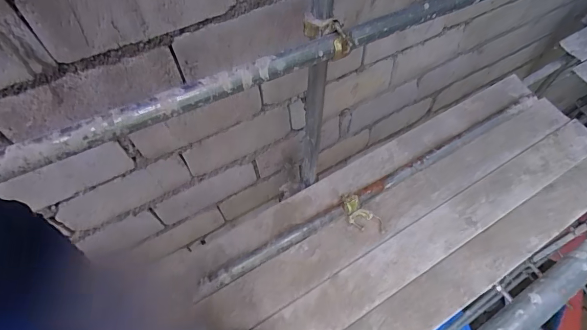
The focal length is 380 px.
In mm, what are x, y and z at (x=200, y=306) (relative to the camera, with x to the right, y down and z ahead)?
(-284, 438, 1235)

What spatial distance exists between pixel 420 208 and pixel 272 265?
56.0cm

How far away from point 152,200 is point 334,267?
0.690 m

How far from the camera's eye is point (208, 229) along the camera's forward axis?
69.13 inches

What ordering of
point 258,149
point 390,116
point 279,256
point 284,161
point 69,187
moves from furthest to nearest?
point 390,116 > point 284,161 > point 258,149 > point 279,256 > point 69,187

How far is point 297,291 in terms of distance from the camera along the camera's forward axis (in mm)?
1240

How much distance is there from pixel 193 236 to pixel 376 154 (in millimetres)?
890

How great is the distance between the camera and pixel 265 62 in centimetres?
72.6

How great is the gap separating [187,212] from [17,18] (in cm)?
97.4

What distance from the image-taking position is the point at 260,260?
1240 mm

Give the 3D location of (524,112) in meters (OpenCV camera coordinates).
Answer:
(0.982, -0.223, 1.488)

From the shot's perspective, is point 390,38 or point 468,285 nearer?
point 468,285

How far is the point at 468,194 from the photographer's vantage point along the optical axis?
1338 mm

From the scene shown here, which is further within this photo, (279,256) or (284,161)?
(284,161)

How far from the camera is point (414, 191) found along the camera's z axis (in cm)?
136.4

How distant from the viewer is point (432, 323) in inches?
45.28

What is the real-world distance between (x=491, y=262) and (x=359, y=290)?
45.1 cm

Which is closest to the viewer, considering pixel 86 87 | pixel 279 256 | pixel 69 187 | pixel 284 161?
pixel 86 87

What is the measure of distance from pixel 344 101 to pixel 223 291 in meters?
0.845

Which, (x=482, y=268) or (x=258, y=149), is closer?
(x=482, y=268)

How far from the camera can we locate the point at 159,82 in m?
1.008

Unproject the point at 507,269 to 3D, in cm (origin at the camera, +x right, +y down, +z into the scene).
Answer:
(70.9, 34.8, 119.6)

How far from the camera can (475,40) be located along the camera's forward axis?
5.571 feet
